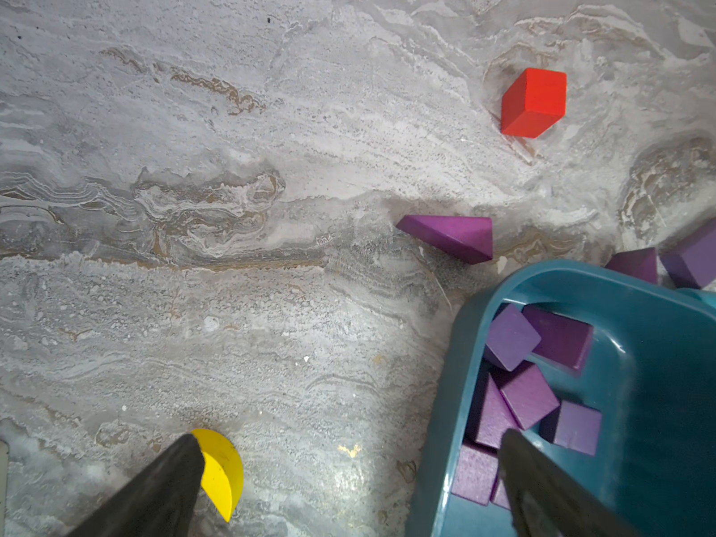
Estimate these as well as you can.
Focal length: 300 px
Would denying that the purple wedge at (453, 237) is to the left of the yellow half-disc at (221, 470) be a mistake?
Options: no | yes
no
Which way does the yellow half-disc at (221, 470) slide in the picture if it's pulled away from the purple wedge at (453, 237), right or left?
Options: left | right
left
